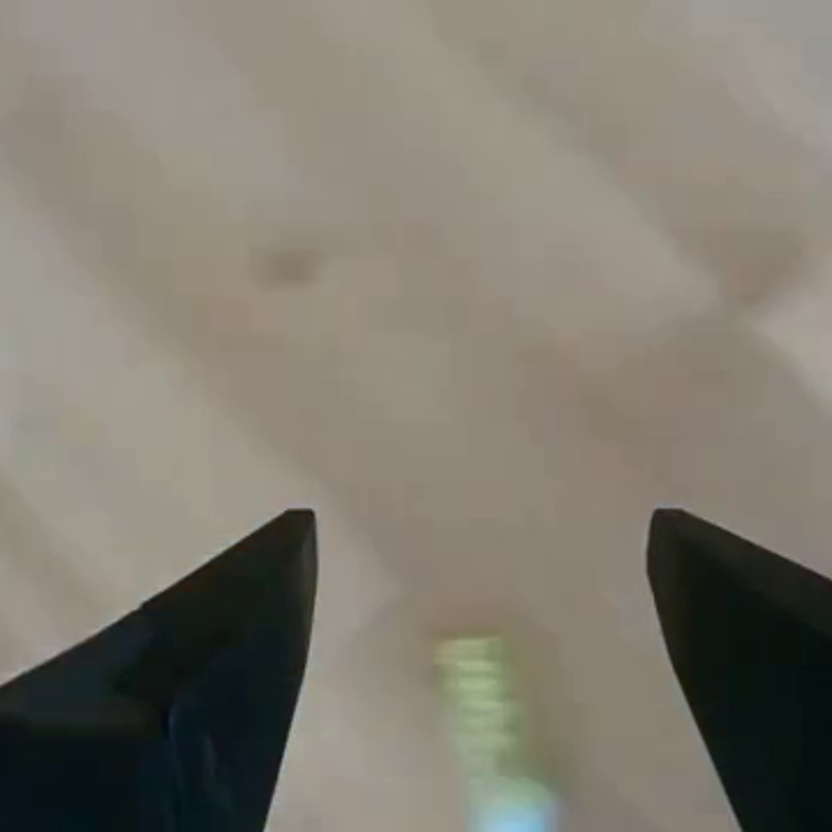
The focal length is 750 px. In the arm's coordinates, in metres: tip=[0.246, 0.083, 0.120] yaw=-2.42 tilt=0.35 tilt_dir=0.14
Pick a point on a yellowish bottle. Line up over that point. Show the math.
Yellowish bottle: pixel (481, 708)
Going straight down, the gripper lands at: (589, 400)
Gap right in the image ≈ -0.033 m
Gap up in the image ≈ -0.111 m
Image right, in the arm's axes = (cos(yaw), sin(yaw)) = (cos(-2.42), sin(-2.42)) = (-0.751, -0.661)
Image up, in the arm's axes = (-sin(yaw), cos(yaw)) = (0.661, -0.751)
Move = gap right × image right + gap up × image up = -0.033 × (-0.751, -0.661) + (-0.111) × (0.661, -0.751) = (-0.049, 0.105) m
Target = tip + move = (0.246, 0.083) + (-0.049, 0.105) = (0.197, 0.188) m
Distance to move = √((-0.049)² + 0.105²) = 0.116 m
Already lined up (within 0.02 m)? 0.116 ≥ 0.02, so no
